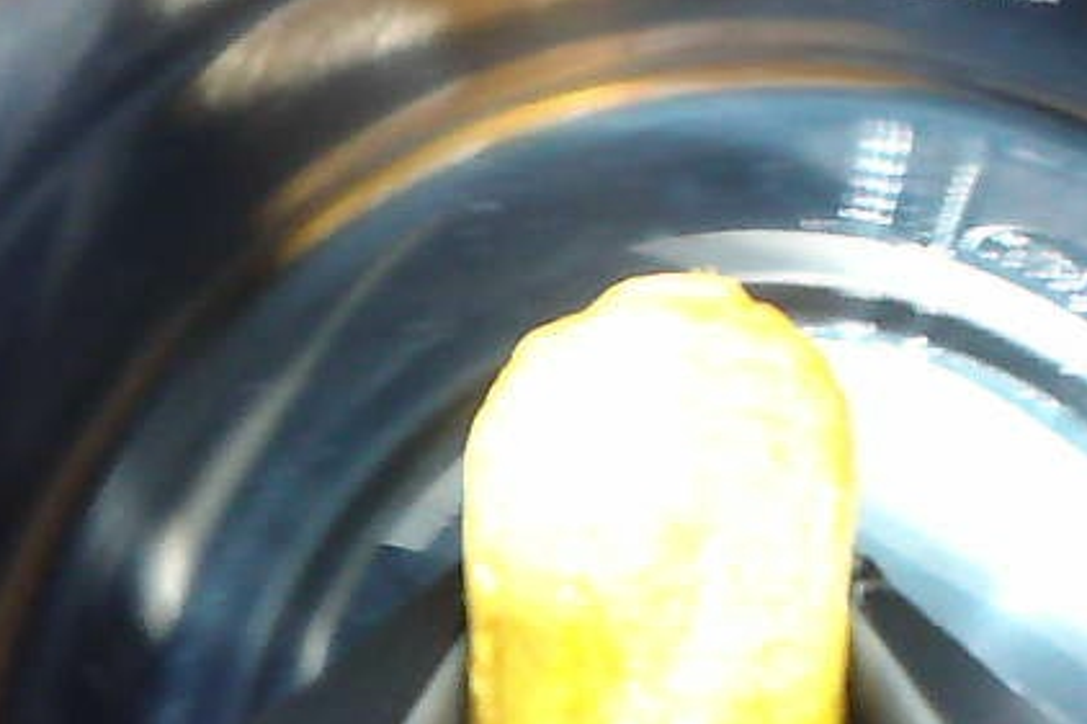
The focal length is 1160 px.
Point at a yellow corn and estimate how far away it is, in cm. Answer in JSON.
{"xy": [658, 514], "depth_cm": 9.6}
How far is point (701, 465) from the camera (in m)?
0.097
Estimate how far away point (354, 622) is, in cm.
13.2
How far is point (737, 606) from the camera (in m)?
0.096
